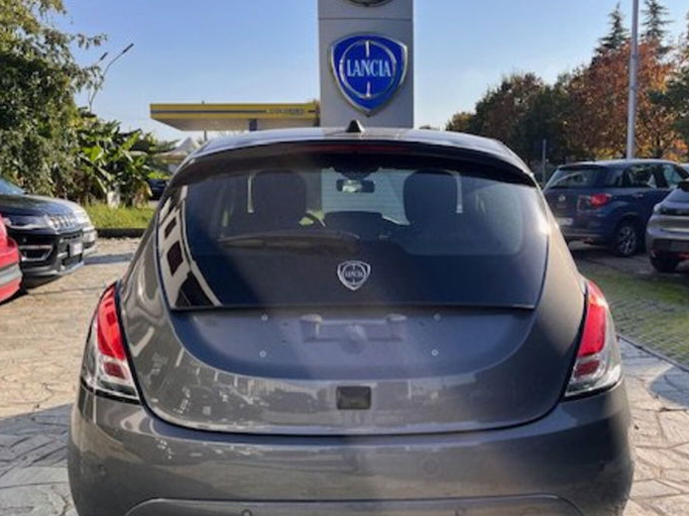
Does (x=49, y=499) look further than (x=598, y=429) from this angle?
Yes

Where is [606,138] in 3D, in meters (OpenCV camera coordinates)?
(11.93, -5.47, 31.77)

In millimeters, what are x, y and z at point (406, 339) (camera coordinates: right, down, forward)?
(175, 227, 1957)

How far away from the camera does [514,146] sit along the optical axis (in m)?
41.8

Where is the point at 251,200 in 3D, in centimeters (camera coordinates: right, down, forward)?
(-31, -19, 238)

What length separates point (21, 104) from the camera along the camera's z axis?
13.1 meters

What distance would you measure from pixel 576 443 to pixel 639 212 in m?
11.1

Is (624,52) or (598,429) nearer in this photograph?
(598,429)

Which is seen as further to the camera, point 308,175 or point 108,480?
point 308,175

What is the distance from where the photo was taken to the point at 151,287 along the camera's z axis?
2.17m

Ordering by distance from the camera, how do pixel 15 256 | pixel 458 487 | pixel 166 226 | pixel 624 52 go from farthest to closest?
pixel 624 52
pixel 15 256
pixel 166 226
pixel 458 487

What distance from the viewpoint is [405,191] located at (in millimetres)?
2452

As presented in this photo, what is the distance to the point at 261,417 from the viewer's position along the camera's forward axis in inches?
76.1

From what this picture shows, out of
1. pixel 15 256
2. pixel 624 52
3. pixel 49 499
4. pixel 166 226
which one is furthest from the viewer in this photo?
pixel 624 52

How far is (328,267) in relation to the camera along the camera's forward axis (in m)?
2.09

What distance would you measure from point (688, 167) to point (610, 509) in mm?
13812

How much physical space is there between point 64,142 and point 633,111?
16777 millimetres

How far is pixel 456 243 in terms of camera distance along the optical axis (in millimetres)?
2248

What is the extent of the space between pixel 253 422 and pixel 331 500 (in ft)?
0.98

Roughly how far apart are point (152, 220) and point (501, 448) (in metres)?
1.43

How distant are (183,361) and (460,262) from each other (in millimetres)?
863

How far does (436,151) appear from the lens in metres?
2.43

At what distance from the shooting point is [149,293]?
2156 millimetres
